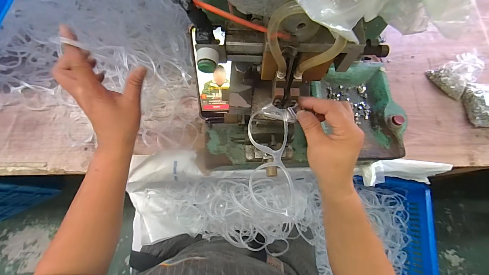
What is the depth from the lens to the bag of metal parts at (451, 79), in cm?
49.8
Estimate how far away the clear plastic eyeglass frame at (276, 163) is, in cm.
29.0
